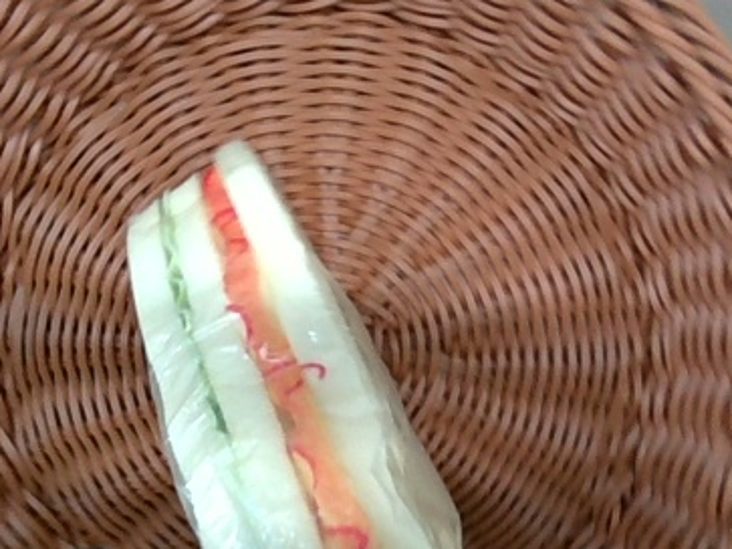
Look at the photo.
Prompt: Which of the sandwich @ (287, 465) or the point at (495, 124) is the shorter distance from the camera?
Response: The sandwich @ (287, 465)

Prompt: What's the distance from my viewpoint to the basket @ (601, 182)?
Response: About 260 mm

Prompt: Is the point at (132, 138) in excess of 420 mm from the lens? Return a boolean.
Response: False

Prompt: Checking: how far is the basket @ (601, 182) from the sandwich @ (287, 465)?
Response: About 148 mm

